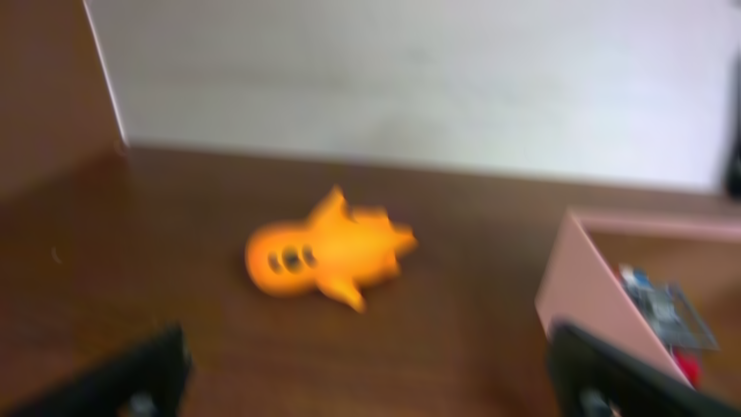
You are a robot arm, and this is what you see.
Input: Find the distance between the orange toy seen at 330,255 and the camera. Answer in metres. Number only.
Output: 0.322
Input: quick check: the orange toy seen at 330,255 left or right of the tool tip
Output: left
